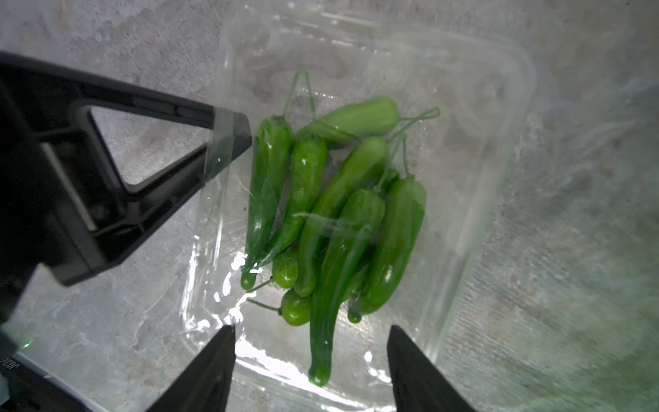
Q: What lateral correction lines the TCP up with the long pepper at [331, 284]? Tell me briefly.
A: It's 0.7 cm to the right.
Q: Find the offset of the small green peppers at [320, 199] from the fingertip point, expressed in the gripper frame. Tell me briefly.
A: 0.1 cm to the right, 3.1 cm up and 5.9 cm forward in the gripper frame.
Q: what is distance of the long pepper at [331, 284] to the camera
Tell me briefly.
A: The depth is 12.9 cm.
